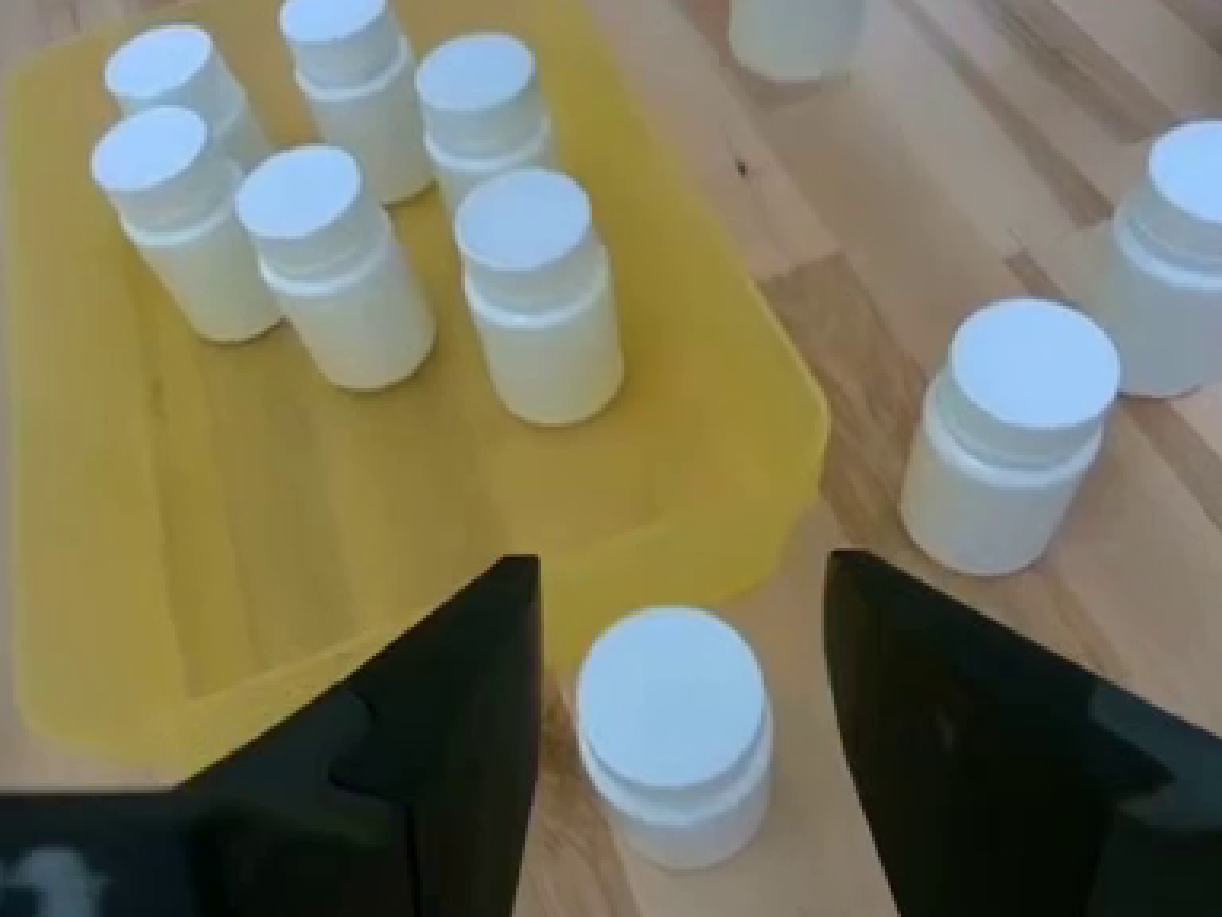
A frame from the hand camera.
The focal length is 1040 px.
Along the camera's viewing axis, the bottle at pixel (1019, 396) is 8.6in out.
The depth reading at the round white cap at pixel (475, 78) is 11.7in.
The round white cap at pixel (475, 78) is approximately 1.3in in width.
